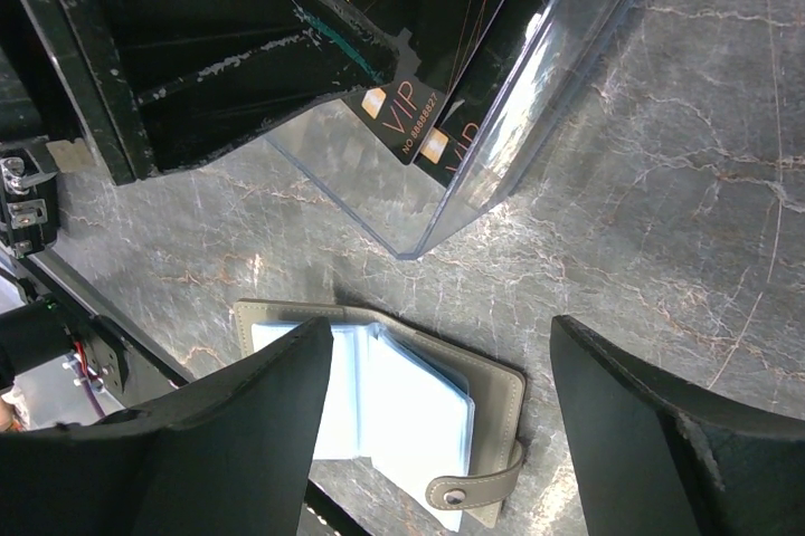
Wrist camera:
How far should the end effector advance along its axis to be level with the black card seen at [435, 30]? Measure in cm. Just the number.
7.6

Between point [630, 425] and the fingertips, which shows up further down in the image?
point [630, 425]

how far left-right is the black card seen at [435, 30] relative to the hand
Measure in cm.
left 0.2

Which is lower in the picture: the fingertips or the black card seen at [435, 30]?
the fingertips

